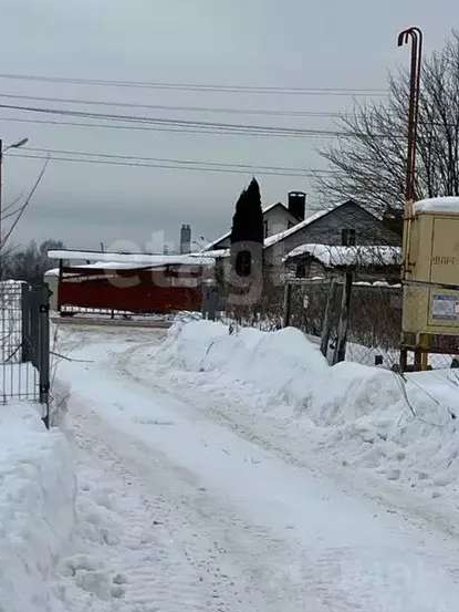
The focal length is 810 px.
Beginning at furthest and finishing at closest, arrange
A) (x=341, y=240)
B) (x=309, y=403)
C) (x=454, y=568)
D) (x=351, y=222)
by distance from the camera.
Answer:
(x=341, y=240), (x=351, y=222), (x=309, y=403), (x=454, y=568)

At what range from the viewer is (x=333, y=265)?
2627cm

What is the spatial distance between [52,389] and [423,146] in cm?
2064

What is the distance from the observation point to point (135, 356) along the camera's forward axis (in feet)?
62.0

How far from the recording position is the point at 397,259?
80.2ft

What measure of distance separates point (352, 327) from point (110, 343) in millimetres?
9863

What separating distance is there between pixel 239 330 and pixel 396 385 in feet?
22.3

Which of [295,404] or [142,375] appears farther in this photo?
[142,375]

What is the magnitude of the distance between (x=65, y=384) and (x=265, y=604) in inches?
189

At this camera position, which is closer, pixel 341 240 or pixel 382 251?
pixel 382 251

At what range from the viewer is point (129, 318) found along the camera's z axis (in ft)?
113

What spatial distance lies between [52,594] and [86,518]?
1.60 meters

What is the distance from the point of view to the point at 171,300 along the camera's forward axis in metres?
35.1

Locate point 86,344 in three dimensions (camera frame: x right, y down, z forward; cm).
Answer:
(-385, 105, 2182)

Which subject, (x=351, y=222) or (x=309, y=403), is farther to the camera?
(x=351, y=222)

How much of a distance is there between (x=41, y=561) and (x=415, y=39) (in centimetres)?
1245

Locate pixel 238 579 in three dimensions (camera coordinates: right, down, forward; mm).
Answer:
(55, 1773, 5370)

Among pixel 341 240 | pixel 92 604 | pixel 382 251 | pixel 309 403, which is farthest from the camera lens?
pixel 341 240

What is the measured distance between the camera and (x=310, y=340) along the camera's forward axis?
13.3 m

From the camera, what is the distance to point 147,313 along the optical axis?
3485cm

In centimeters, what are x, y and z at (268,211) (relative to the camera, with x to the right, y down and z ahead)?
(300, -728, 6261)

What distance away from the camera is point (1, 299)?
28.7 ft

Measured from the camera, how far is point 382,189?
2714 cm
